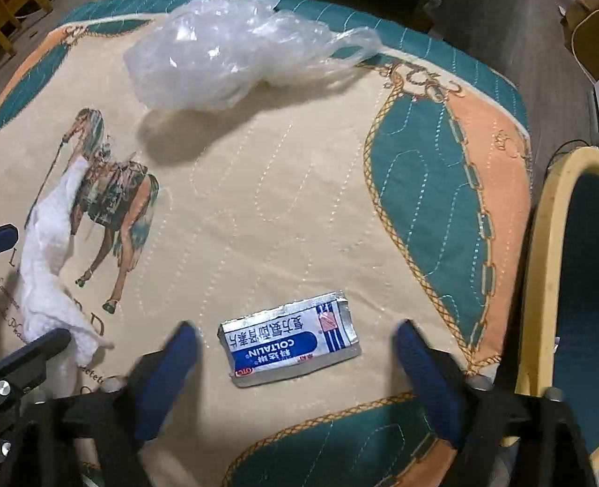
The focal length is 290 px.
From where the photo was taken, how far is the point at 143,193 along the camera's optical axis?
139 mm

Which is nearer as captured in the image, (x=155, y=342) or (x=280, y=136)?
(x=155, y=342)

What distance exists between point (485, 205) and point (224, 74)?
0.150 m

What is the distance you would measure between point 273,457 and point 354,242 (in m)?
0.108

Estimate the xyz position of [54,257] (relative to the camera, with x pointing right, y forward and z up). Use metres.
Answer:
(-0.146, 0.126, -0.007)

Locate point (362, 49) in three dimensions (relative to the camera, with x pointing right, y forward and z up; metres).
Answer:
(0.038, 0.143, 0.117)

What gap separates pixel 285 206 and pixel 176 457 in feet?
0.461

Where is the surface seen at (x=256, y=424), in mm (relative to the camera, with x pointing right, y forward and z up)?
(-19, 110, -81)

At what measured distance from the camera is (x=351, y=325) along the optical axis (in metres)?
0.112

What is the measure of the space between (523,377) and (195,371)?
0.159 m

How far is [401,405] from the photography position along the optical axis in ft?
0.359

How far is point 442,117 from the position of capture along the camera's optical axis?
0.464ft

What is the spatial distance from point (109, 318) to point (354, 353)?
123mm

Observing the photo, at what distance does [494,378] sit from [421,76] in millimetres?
180

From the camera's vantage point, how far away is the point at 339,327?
11.1cm

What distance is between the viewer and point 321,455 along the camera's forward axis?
0.344 ft

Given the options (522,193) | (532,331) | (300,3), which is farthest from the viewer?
(300,3)

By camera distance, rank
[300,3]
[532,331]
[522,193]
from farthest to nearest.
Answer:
[300,3] > [522,193] > [532,331]

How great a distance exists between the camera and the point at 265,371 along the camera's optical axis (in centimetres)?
11.0

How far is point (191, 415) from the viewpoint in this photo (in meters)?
0.112

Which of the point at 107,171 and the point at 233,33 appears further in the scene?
the point at 107,171

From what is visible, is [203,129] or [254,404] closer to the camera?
[254,404]

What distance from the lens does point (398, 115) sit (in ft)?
0.468
